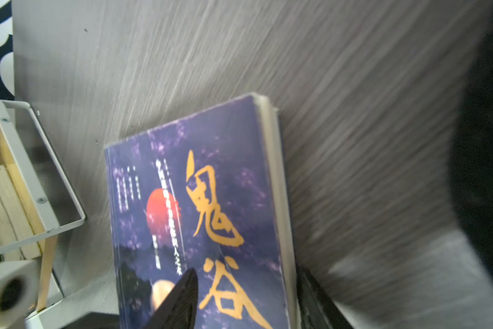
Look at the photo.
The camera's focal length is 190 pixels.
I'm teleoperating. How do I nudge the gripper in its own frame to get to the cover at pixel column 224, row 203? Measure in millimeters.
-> Left by 12 mm, up by 37 mm and forward by 7 mm
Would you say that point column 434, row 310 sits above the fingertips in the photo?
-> No
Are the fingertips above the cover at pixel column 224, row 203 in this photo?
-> No
